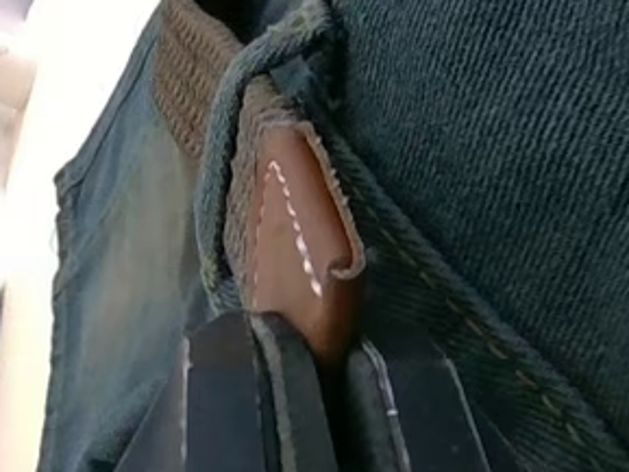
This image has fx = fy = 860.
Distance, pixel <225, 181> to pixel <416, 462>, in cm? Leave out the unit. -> 5.4
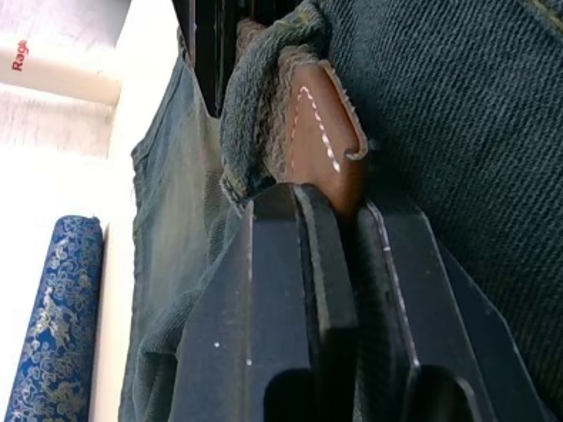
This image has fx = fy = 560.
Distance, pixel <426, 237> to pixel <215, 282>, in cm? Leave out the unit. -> 2.8
